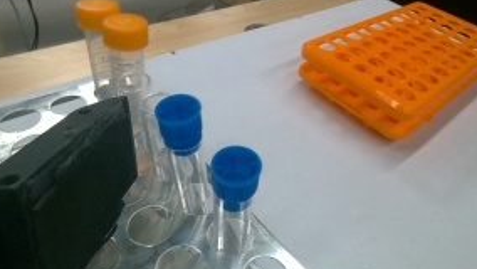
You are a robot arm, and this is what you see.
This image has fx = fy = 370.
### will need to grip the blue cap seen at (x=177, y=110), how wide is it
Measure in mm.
around 14 millimeters

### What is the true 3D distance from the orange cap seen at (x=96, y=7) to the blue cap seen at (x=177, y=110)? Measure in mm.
around 88 millimeters

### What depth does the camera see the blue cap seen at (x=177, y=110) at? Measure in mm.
around 131 millimeters

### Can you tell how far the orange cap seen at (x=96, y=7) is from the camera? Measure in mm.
around 180 millimeters

